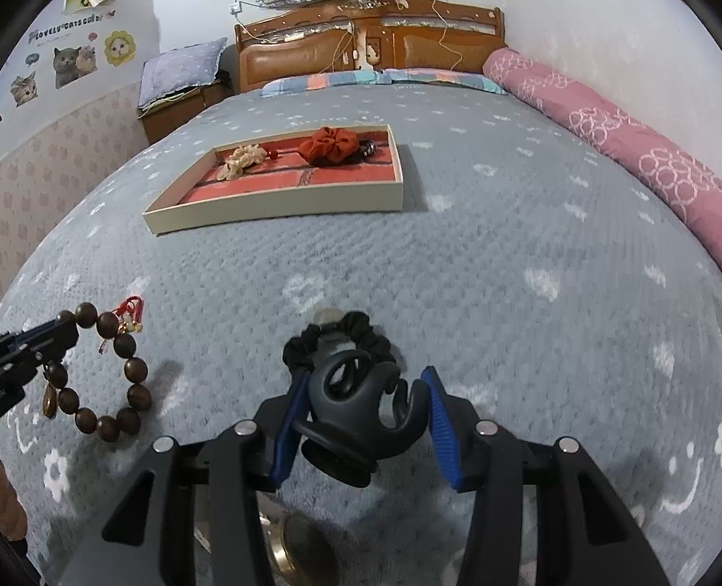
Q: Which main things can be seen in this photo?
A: bed, headboard, open box, scrunchies, beaded bracelet, pink roll, cat poster, grippers
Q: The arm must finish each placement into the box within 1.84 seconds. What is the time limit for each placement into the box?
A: 1.84 seconds
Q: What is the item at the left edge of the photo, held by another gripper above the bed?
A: a brown beaded bracelet
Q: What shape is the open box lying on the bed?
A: It is a shallow rectangle with low sides.
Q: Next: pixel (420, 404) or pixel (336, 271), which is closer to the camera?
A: pixel (420, 404)
